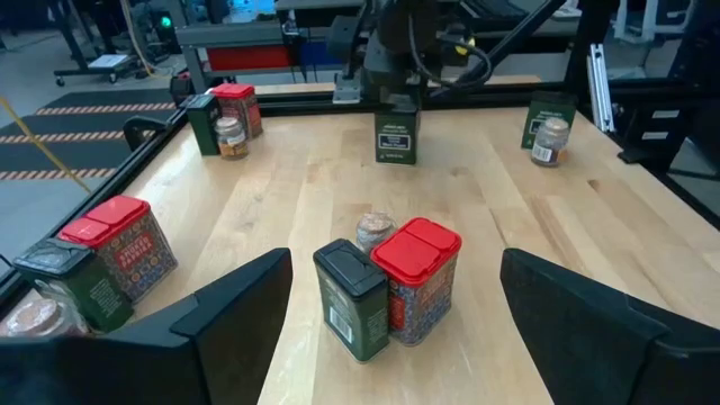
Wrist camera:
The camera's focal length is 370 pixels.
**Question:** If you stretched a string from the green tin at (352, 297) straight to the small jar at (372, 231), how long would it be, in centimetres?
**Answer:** About 9.6 centimeters.

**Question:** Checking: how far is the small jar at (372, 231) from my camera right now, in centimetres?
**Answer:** About 33.1 centimeters.

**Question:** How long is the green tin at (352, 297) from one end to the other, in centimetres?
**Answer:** About 9.7 centimeters.

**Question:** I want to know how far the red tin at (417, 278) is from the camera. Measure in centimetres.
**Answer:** About 25.2 centimeters.

